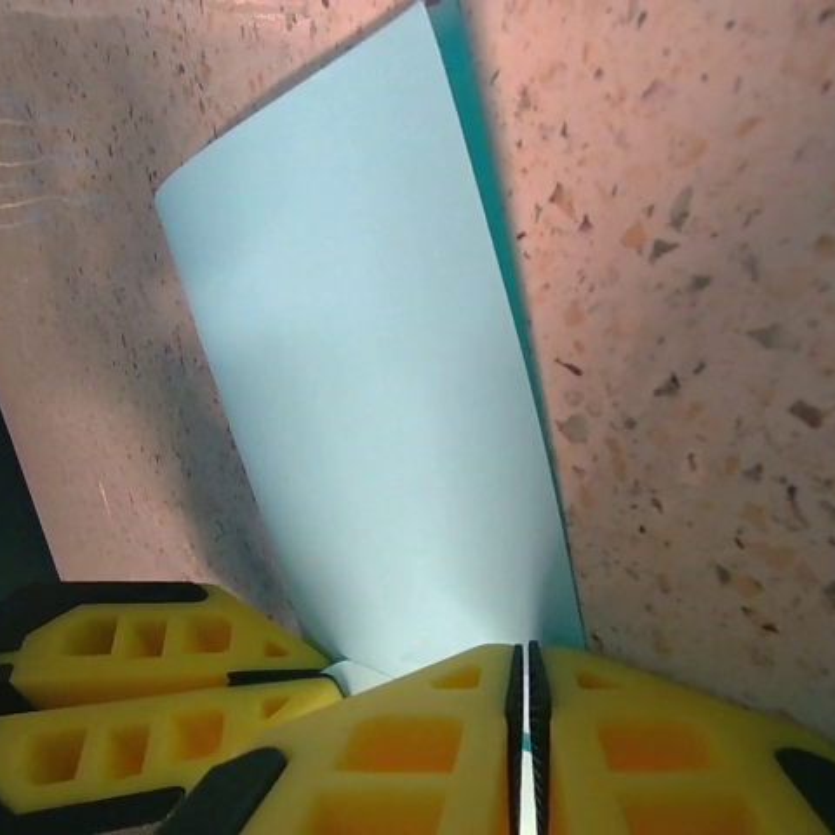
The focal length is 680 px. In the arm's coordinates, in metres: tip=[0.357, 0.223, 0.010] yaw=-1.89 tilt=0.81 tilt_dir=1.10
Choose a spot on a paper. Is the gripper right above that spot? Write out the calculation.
Paper: pixel (334, 253)
Spot straight below the gripper: (545, 665)
Error right in the picture ≈ -0.044 m
Error up in the picture ≈ 0.054 m
Picture right, in the arm's axes = (cos(yaw), sin(yaw)) = (cos(-1.89), sin(-1.89)) = (-0.314, -0.949)
Picture up, in the arm's axes = (-sin(yaw), cos(yaw)) = (0.949, -0.314)
Move = error right · picture right + error up · picture up = -0.044 · (-0.314, -0.949) + 0.054 · (0.949, -0.314) = (0.065, 0.025) m
New position = tip + move = (0.357, 0.223) + (0.065, 0.025) = (0.422, 0.248) m
Length of the move = √(0.065² + 0.025²) = 0.070 m
Lined up (within 0.02 m)? 0.070 ≥ 0.02, so no
